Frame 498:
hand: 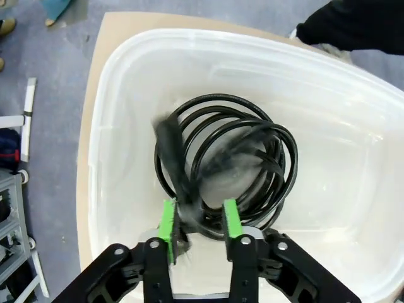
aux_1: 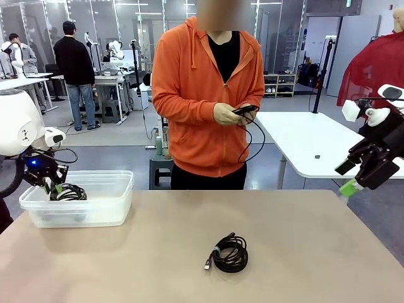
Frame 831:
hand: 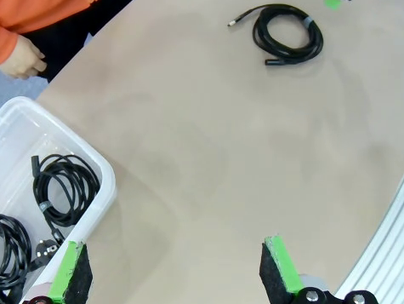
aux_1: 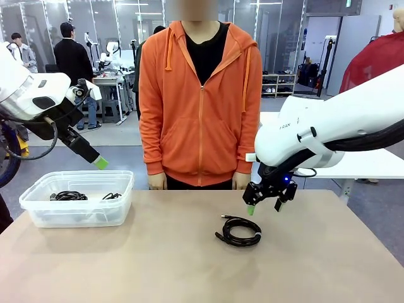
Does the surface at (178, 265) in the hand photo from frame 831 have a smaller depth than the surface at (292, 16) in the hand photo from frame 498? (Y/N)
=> Y
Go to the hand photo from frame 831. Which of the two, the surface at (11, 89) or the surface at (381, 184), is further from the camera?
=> the surface at (11, 89)
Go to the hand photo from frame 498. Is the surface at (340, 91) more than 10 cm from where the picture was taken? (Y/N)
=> Y
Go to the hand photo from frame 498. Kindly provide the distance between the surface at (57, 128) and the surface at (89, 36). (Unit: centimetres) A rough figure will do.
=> 53 cm
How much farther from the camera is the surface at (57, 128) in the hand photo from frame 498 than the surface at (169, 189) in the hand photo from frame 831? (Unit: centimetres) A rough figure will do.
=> 63 cm
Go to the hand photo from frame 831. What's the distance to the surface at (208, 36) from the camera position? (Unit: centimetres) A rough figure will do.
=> 53 cm
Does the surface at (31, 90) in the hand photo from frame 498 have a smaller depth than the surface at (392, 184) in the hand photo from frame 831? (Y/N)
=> N
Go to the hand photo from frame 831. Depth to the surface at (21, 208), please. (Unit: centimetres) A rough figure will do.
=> 44 cm
